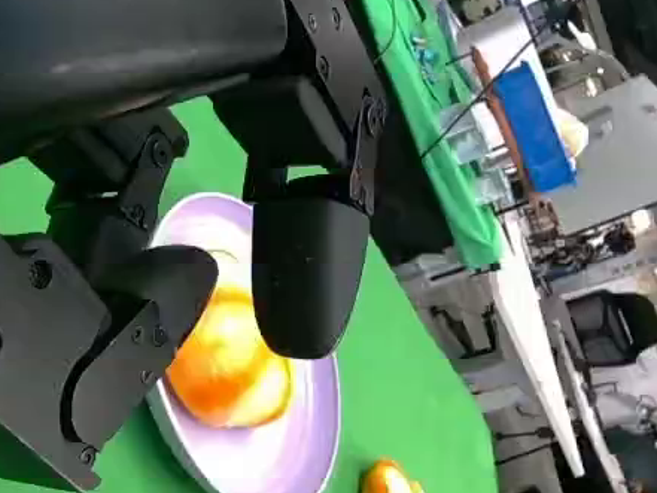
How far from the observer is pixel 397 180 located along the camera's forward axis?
0.983 metres

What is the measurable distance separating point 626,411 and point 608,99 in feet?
4.745

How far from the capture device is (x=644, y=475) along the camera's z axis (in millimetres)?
2312

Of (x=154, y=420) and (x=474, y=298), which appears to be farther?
(x=474, y=298)

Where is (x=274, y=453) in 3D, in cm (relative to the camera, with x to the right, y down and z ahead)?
(-3.3, 12.7, 36.4)

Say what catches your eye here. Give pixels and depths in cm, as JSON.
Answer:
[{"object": "plate", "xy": [262, 490], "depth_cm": 33.3}]

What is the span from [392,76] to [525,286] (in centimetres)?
69.5

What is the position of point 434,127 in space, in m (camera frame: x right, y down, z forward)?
(0.165, -0.188, 0.923)

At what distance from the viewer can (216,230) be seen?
38.4 cm

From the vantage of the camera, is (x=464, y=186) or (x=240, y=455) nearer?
(x=240, y=455)

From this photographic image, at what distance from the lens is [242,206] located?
0.400m

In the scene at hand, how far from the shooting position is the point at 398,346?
0.655 metres

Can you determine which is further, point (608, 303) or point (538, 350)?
point (608, 303)

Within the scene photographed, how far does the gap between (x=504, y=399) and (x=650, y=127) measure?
0.841 metres

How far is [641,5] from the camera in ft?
16.036

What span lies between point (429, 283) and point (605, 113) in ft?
2.526

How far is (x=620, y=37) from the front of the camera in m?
5.034

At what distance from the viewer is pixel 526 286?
1397mm
